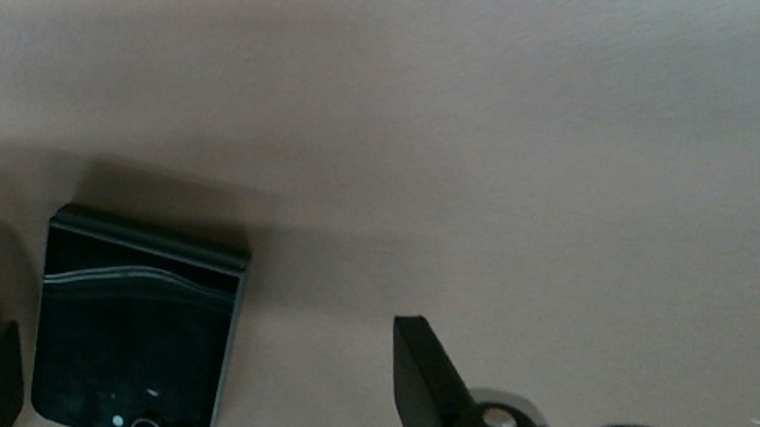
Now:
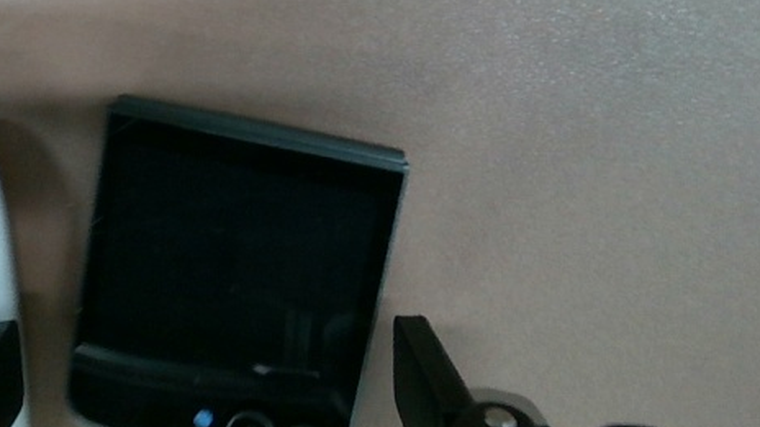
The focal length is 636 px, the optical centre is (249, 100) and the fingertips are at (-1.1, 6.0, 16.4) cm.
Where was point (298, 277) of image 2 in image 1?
[175, 337]
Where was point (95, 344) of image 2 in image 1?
[46, 371]
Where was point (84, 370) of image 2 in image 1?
[40, 387]
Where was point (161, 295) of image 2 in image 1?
[87, 342]
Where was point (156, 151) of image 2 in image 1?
[81, 251]
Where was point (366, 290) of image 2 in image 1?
[217, 348]
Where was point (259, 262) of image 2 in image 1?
[149, 326]
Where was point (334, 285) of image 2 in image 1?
[198, 343]
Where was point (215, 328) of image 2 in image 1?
[122, 365]
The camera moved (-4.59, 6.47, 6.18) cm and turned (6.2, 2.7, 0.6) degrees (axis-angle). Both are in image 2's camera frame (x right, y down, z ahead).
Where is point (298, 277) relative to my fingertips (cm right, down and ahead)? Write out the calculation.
Same point in image 1: (175, 337)
Lens distortion: small
With the camera's turn undone = (175, 337) rotated by (-6.2, -2.7, -0.6) degrees = (143, 422)
Disparity in x = 143 - 298 = -155 px
Pixels from centre = 143 - 249 = -106 px
Depth = (focal length * move right - pixels from centre * move ahead) / disparity = (636 * (-4.59) - (-106) * 6.18) / (-155) = (-2919.24 - (-655.08)) / (-155) = -2264.16 / (-155) = 14.6 cm
Right of the camera = (x - centre x) * depth / focal length = (298 - 249) * 14.6 / 636 = 1.1 cm
Down from the camera = (y - centre y) * depth / focal length = (277 - 100) * 14.6 / 636 = 4.1 cm
From the fingertips = (right, down, depth) - fingertips = (1.1, 4.1, 14.6) - (-1.1, 6.0, 16.4) = (2.2, -1.9, -1.8) cm
Would the fingertips close on that exact spot? no
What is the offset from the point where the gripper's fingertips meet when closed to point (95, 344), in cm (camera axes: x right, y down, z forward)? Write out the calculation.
Same point in image 1: (46, 371)
Lens distortion: small
With the camera's turn undone = (46, 371) rotated by (-6.2, -2.7, -0.6) degrees = (4, 465)
Disparity in y = 465 - 344 = 121 px
Pixels from centre = 465 - 100 = 365 px
Depth = (focal length * move down - pixels from centre * move ahead) / disparity = (636 * 6.47 - 365 * 6.18) / 121 = (4114.92 - 2255.7) / 121 = 1859.22 / 121 = 15.4 cm
Right of the camera = (x - centre x) * depth / focal length = (95 - 249) * 15.4 / 636 = -3.7 cm
Down from the camera = (y - centre y) * depth / focal length = (344 - 100) * 15.4 / 636 = 5.9 cm
From the fingertips = (right, down, depth) - fingertips = (-3.7, 5.9, 15.4) - (-1.1, 6.0, 16.4) = (-2.6, -0.1, -1.0) cm
Would the fingertips close on that exact spot? maybe
